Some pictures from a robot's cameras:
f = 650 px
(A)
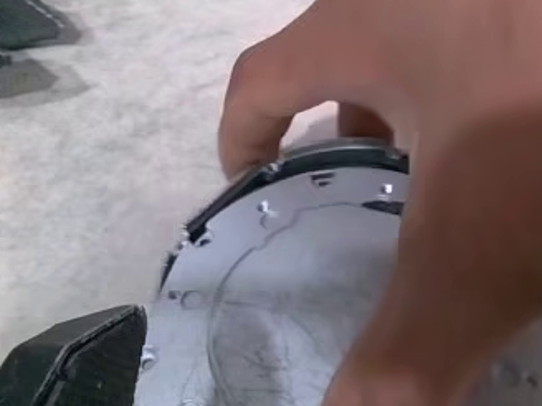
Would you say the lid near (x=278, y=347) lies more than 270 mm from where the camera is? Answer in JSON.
{"answer": false}

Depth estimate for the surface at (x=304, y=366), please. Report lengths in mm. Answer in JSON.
{"answer_mm": 121}

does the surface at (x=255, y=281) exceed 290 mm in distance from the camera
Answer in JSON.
{"answer": false}

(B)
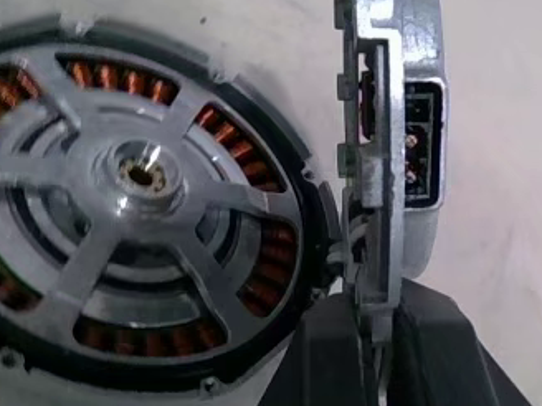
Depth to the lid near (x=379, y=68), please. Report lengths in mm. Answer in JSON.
{"answer_mm": 88}

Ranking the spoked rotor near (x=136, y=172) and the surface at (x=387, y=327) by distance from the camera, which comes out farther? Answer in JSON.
{"answer": "spoked rotor near (x=136, y=172)"}

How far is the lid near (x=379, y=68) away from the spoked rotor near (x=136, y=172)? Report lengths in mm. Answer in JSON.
{"answer_mm": 76}

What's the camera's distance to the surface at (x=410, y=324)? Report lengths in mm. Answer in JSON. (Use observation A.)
{"answer_mm": 97}

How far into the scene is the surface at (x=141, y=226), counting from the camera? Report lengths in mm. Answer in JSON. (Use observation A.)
{"answer_mm": 216}

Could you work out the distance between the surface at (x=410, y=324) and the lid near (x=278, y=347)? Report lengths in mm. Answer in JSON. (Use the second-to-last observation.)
{"answer_mm": 34}

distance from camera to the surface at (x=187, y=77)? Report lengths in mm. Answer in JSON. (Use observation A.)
{"answer_mm": 261}

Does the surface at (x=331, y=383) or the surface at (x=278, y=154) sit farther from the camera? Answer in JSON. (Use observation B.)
{"answer": "surface at (x=278, y=154)"}

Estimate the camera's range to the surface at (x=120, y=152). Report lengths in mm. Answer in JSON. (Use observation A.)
{"answer_mm": 240}

